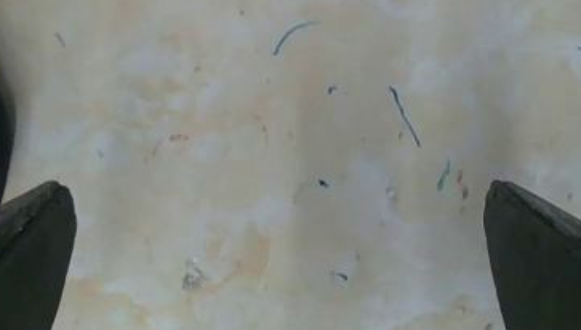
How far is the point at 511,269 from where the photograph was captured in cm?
13.5

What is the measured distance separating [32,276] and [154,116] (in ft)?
0.528

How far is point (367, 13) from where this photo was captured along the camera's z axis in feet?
0.857

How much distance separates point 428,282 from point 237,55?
113 millimetres

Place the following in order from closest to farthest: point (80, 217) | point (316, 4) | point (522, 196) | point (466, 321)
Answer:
point (522, 196), point (466, 321), point (316, 4), point (80, 217)

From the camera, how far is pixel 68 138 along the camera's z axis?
29.2 centimetres

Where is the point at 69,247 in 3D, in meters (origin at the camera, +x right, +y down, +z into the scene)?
(-0.047, 0.017, 0.151)

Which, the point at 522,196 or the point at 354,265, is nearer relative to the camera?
the point at 522,196

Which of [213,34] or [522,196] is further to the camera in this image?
[213,34]

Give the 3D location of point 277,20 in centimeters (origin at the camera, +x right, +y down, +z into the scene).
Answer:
(-0.5, -5.8, 27.1)

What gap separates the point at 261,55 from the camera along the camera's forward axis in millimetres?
271

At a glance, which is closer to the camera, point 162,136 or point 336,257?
point 336,257

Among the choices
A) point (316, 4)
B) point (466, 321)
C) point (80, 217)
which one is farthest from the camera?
point (80, 217)

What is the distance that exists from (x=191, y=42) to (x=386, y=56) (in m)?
0.080

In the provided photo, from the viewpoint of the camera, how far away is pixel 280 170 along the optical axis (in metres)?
0.265

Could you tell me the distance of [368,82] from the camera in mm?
259

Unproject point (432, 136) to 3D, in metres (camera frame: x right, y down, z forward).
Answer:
(0.052, -0.010, 0.250)

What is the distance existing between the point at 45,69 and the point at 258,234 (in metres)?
0.120

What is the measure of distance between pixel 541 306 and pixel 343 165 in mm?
144

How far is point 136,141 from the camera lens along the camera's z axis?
0.929 feet

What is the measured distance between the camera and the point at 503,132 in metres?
0.244

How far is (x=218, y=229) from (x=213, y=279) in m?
0.019

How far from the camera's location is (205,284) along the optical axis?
270 millimetres
